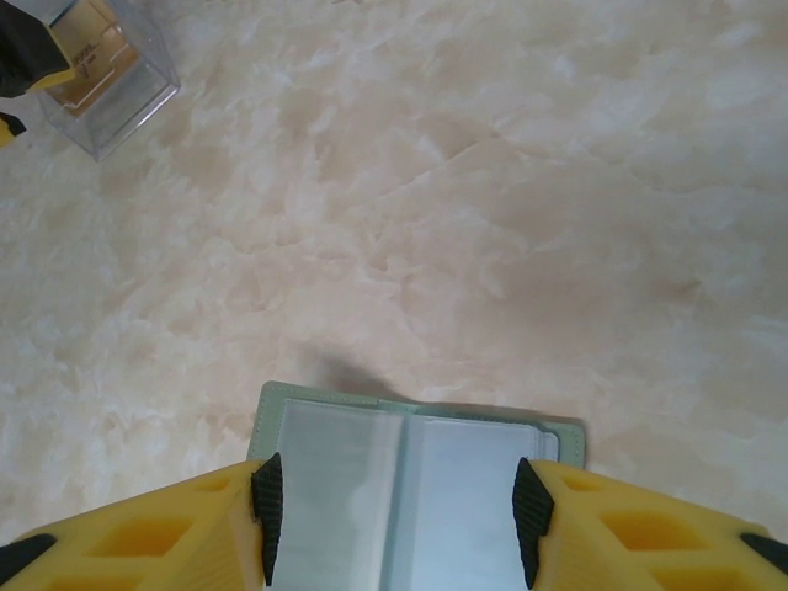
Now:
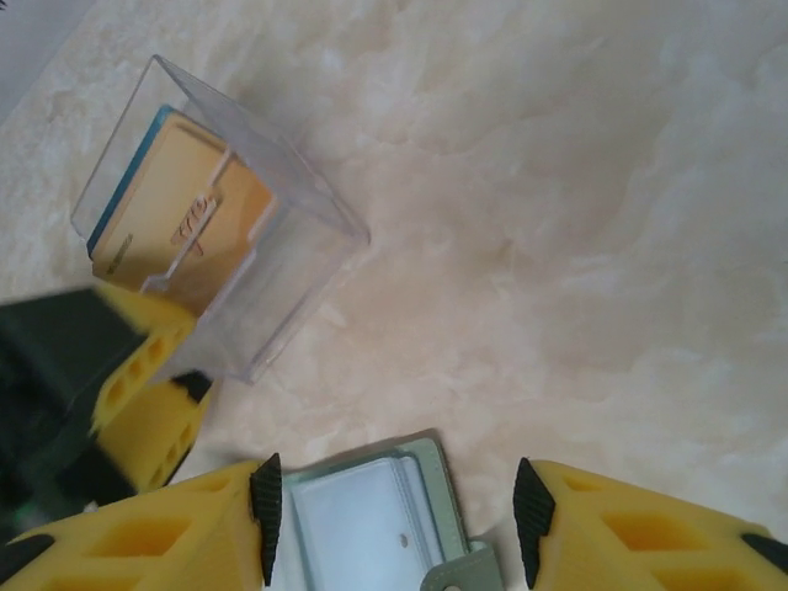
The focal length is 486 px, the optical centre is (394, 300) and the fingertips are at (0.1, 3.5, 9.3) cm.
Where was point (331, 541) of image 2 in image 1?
[439, 478]
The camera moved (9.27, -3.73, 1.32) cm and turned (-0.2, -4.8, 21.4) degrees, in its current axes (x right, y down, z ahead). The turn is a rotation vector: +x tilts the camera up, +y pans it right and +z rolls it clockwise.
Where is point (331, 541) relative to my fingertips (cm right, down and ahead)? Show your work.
Same point in image 1: (439, 478)
Lens distortion: small
Without the rotation = (439, 478) rotated by (0.2, 4.8, -21.4) degrees = (542, 442)
Shift in x = 542 - 331 = 211 px
Pixels from centre = 542 - 394 = 148 px
Depth = (focal length * move right - pixels from centre * move ahead) / shift = (486 * 9.27 - 148 * 1.32) / 211 = (4505.22 - 195.36) / 211 = 4309.86 / 211 = 20.4 cm
Right of the camera = (x - centre x) * depth / focal length = (331 - 394) * 20.4 / 486 = -2.6 cm
Down from the camera = (y - centre y) * depth / focal length = (541 - 300) * 20.4 / 486 = 10.1 cm
Offset = (right, down, depth) - fingertips = (-2.6, 10.1, 20.4) - (0.1, 3.5, 9.3) = (-2.7, 6.6, 11.1) cm
Would closing now pinch that exact spot? no
